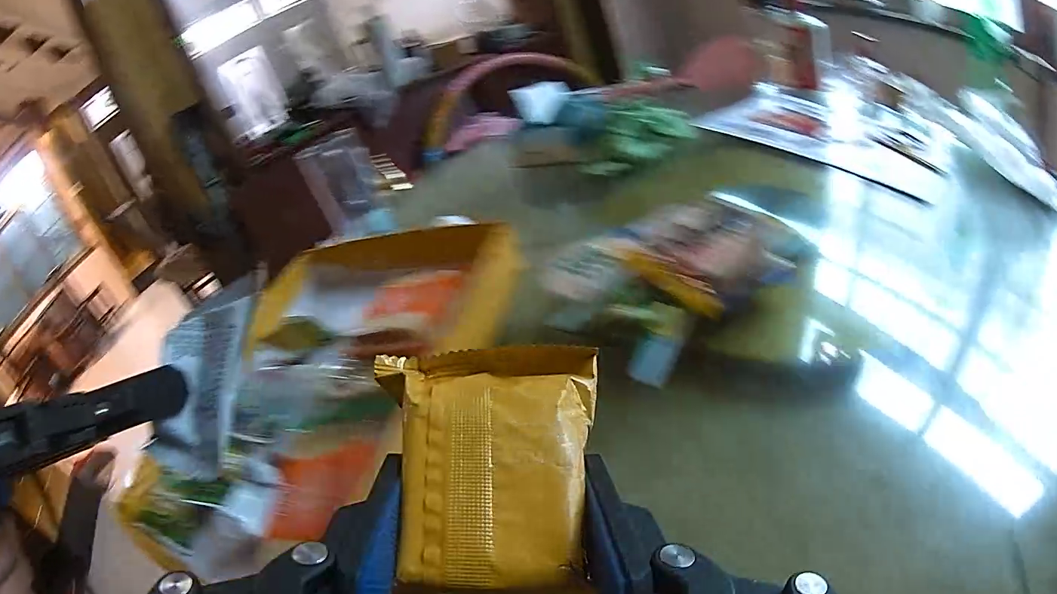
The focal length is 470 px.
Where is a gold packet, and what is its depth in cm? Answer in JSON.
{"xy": [496, 424], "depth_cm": 11.3}
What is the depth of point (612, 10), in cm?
152.8
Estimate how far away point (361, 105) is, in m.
1.255
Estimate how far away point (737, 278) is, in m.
0.251
